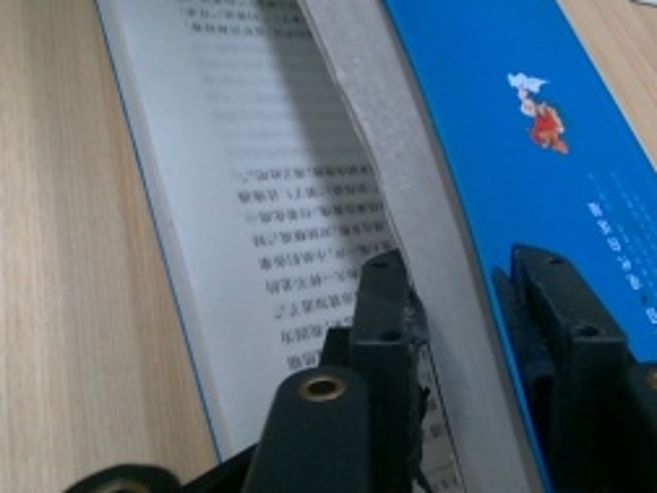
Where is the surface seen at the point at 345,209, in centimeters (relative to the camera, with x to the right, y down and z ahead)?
(0.6, -1.1, 17.0)

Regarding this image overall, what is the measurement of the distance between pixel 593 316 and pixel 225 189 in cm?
11.6

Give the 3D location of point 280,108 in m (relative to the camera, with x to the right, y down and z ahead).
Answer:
(-0.014, -0.043, 0.183)

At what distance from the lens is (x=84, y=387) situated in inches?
5.62

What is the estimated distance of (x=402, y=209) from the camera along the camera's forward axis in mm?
102

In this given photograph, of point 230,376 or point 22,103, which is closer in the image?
point 230,376

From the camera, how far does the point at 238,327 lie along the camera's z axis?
14.2 centimetres

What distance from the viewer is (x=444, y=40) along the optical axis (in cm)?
19.0

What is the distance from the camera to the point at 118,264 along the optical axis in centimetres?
15.8

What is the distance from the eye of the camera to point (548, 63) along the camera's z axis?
0.667 feet

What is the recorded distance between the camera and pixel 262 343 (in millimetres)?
142

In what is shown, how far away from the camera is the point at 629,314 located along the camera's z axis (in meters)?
0.16

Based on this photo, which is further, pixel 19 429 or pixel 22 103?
pixel 22 103

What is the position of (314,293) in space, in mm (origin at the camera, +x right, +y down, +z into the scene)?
(-3, 13, 155)

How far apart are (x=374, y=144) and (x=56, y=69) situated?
0.12 metres

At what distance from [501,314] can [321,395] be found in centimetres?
3.4

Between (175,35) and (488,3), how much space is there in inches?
4.42

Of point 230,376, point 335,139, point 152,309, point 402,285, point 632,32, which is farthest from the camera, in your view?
point 632,32

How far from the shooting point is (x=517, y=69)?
0.19 metres

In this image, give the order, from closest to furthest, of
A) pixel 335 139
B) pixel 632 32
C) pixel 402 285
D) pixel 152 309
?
pixel 402 285
pixel 152 309
pixel 335 139
pixel 632 32

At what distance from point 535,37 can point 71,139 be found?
162 millimetres

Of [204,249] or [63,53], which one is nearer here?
[204,249]

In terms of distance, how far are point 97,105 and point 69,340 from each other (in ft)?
0.23
